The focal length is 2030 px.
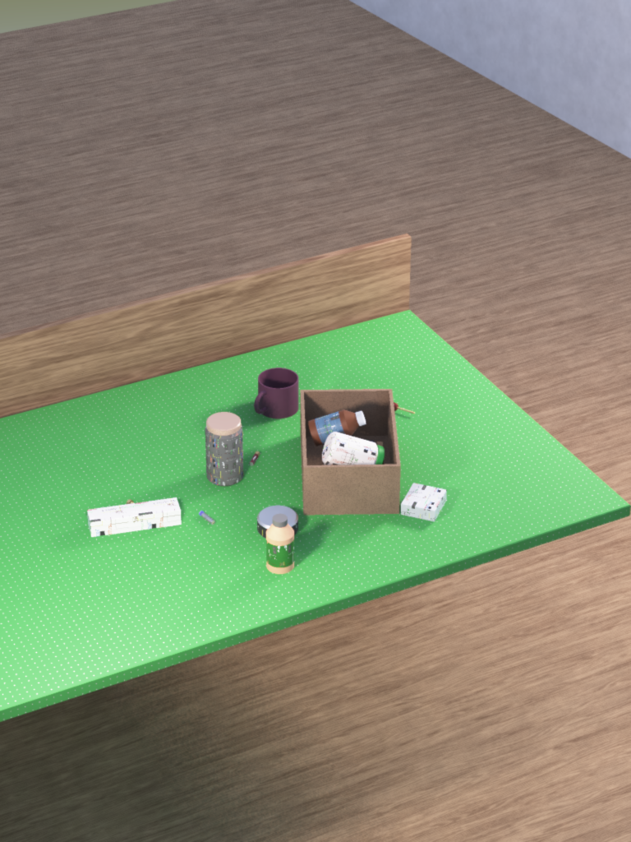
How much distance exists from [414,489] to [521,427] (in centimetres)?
37.7

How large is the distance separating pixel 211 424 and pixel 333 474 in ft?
0.939

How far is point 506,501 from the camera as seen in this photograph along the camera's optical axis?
14.061 feet

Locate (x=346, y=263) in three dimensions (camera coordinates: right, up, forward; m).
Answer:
(0.073, 0.374, 4.829)

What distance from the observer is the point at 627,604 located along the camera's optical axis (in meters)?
5.287

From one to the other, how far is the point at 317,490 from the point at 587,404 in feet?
6.777

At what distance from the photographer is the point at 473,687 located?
501.1 centimetres

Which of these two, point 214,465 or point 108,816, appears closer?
point 214,465

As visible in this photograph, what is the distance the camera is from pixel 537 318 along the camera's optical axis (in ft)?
21.427

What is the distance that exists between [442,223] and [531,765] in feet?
9.029

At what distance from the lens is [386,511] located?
167.05 inches

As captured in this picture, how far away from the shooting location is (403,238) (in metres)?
4.875

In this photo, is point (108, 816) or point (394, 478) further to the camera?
point (108, 816)

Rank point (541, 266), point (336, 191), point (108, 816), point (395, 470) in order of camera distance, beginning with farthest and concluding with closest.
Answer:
point (336, 191)
point (541, 266)
point (108, 816)
point (395, 470)

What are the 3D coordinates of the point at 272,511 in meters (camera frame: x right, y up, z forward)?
(-0.089, -0.187, 4.191)

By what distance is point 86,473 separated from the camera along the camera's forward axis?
4369 millimetres

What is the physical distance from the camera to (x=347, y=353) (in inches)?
188.52

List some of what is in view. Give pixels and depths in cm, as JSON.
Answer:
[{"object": "mug", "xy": [278, 393], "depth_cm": 451.5}, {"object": "bottle", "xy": [336, 424], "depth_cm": 429.4}]
